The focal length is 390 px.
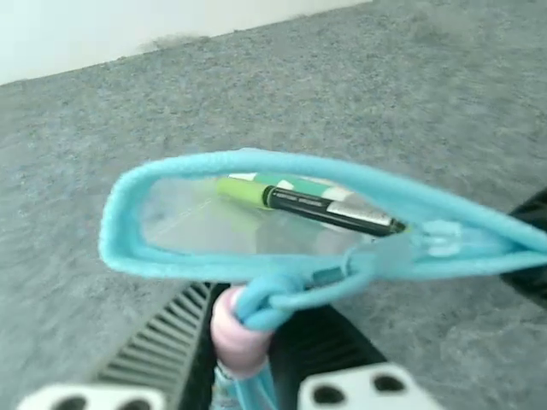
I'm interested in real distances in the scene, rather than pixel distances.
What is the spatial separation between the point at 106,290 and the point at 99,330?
0.070 feet

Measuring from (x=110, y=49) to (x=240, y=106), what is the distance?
0.14 metres

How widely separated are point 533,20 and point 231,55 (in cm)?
23.7

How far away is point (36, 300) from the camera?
21.5 centimetres

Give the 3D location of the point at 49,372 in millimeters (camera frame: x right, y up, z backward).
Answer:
(-110, -87, -196)

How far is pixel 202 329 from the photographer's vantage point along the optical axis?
0.09m

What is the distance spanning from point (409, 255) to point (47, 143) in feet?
0.90

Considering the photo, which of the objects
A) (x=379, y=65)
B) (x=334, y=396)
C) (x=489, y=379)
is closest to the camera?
(x=334, y=396)

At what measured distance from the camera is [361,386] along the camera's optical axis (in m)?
0.07

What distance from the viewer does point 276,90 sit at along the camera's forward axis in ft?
0.98

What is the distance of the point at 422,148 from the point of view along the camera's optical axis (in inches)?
9.79

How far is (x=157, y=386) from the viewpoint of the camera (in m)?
0.08

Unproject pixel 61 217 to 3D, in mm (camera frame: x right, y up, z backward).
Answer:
(-130, -11, -248)

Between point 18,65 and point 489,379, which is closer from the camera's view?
point 489,379

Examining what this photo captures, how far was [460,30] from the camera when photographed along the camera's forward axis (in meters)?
0.29

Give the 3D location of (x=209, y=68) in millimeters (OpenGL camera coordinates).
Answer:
(-46, 107, -315)

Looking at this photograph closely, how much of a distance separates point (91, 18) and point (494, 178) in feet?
1.08

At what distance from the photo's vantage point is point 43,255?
23.0 cm

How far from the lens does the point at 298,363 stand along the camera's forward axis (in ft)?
0.26

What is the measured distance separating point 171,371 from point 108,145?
9.30 inches

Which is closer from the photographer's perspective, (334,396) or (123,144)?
(334,396)

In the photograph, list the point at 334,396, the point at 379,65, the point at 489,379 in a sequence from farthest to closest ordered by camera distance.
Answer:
the point at 379,65, the point at 489,379, the point at 334,396
